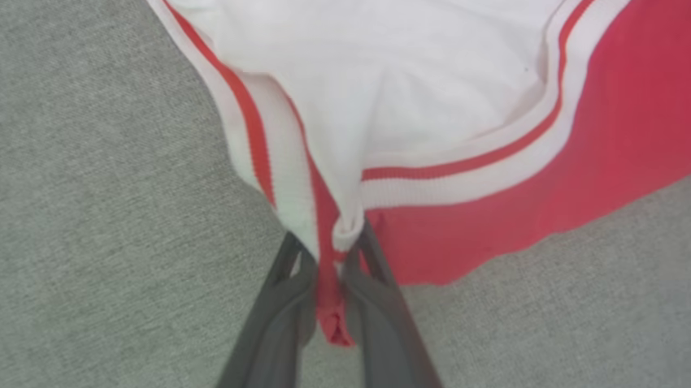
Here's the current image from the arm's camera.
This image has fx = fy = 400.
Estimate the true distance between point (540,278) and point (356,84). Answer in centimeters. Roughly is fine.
approx. 10 cm
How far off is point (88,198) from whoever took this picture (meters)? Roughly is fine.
approx. 0.14 m
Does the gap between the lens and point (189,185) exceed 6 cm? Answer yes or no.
yes
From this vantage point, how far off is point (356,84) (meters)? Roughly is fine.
approx. 0.14 m
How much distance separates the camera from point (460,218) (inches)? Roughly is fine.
approx. 6 in
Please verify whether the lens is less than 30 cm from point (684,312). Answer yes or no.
yes
